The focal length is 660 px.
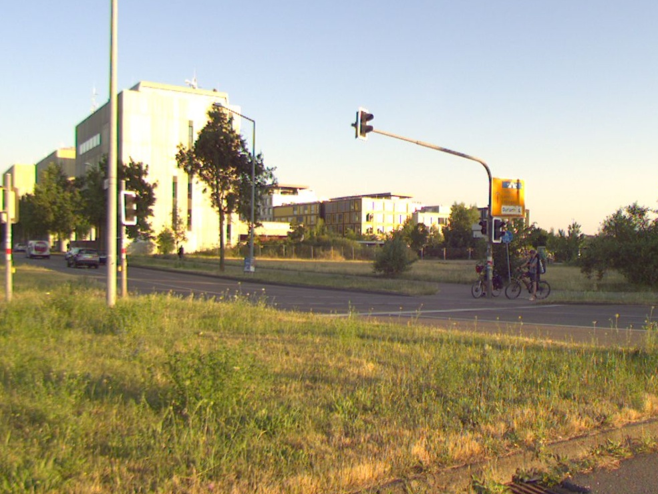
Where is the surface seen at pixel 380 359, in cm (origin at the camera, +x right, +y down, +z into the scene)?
(65, 134, 811)

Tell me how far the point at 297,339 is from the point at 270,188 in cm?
3514

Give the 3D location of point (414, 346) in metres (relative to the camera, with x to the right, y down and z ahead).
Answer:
(1.16, 1.28, 8.80)

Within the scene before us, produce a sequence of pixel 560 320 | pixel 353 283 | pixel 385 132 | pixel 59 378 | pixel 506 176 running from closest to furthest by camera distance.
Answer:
pixel 59 378
pixel 560 320
pixel 385 132
pixel 506 176
pixel 353 283

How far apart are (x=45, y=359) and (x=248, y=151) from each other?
38960mm

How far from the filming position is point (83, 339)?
382 inches

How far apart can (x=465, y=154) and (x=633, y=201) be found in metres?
10.6

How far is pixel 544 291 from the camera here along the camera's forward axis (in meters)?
27.5

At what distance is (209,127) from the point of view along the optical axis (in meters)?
46.8

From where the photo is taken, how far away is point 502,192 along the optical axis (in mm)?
25651

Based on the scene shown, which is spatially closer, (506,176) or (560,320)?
(560,320)

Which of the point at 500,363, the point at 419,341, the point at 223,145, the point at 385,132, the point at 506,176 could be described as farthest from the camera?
the point at 223,145

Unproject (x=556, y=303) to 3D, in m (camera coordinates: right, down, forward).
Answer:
(7.87, 1.86, 22.11)

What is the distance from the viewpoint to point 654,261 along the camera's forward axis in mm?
30323

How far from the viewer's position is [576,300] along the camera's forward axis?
2274 centimetres

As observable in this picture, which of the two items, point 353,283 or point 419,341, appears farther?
point 353,283

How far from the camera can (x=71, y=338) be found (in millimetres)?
9868

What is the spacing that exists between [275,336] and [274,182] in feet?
115

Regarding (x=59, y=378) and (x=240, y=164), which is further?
(x=240, y=164)

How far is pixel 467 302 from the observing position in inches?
871

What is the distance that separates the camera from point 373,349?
865cm

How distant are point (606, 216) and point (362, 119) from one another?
15192 millimetres

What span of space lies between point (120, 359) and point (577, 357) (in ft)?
17.3
